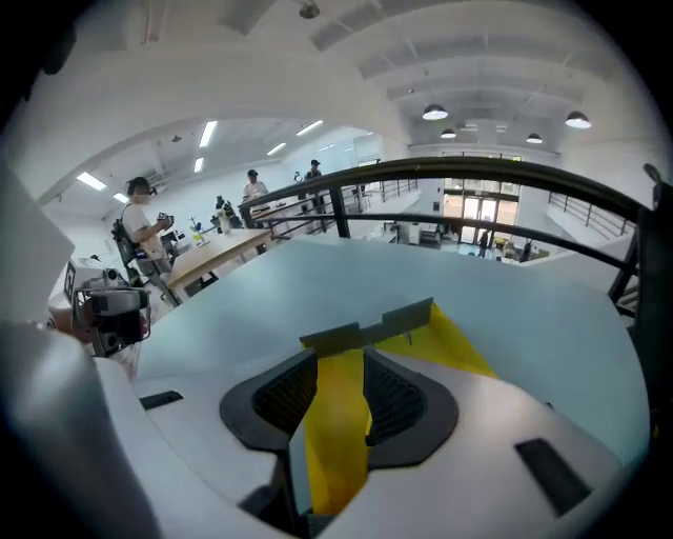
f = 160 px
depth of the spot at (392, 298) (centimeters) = 30.6
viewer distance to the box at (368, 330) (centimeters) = 20.7
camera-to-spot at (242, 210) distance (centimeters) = 172.9
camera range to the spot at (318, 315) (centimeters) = 30.6
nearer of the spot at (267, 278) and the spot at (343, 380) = spot at (343, 380)
